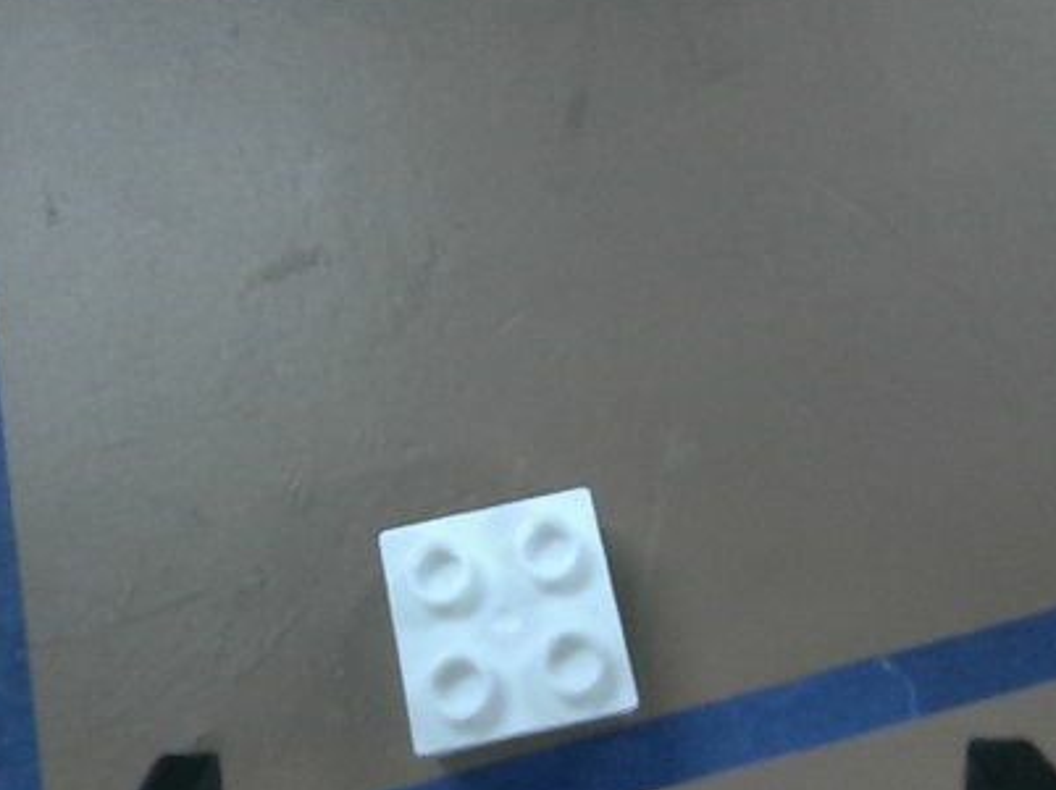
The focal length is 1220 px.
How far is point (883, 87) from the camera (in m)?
0.213
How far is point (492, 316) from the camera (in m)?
0.201
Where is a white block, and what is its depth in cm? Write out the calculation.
Location: (500, 594)
Endpoints: (478, 512), (528, 734)
Apparent size = √((528 − 478)² + (734 − 512)²) = 228 px
Actual size ≈ 3.2 cm
Depth = focal length × actual size ÷ apparent size = 1220 × 3.2 ÷ 228 = 17.1 cm
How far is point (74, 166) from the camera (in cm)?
21.7
